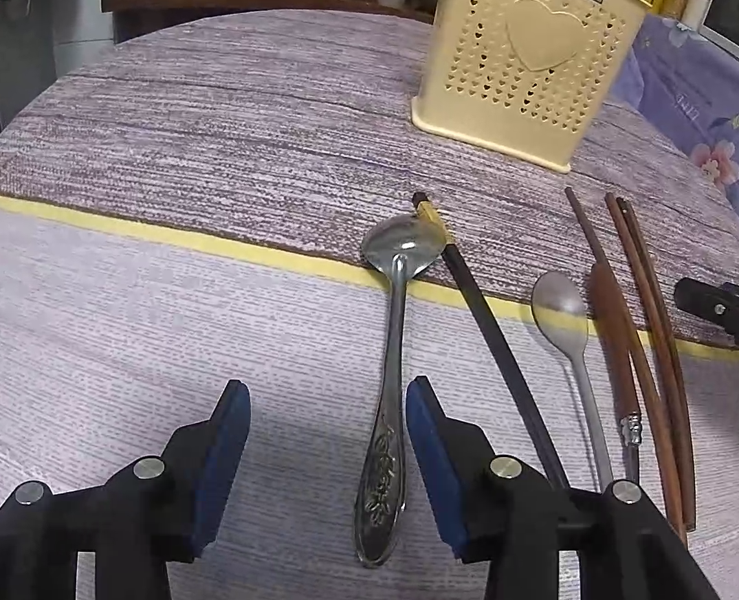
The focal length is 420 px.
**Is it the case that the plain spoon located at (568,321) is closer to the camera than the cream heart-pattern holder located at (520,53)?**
Yes.

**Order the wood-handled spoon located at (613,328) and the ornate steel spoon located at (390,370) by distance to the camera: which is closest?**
That's the ornate steel spoon.

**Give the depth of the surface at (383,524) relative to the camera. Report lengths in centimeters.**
Close to 11.5 centimeters.

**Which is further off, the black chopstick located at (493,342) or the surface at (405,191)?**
It's the surface at (405,191).

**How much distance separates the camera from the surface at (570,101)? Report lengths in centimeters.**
The depth is 25.1 centimeters.

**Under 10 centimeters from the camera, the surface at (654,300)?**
No.

